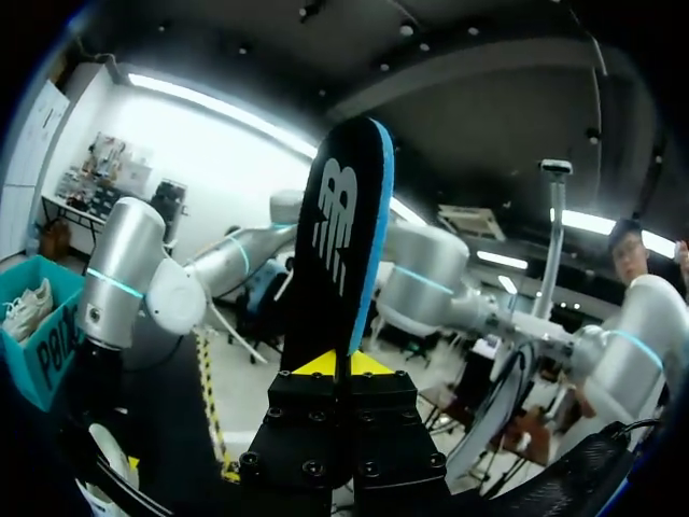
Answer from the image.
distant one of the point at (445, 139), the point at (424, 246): the point at (445, 139)
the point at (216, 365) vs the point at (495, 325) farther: the point at (216, 365)
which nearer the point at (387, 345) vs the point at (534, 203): the point at (534, 203)
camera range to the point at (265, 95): 7 feet
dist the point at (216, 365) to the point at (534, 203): 16 feet
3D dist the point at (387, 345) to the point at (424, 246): 13 feet
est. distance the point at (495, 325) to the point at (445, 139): 10 feet
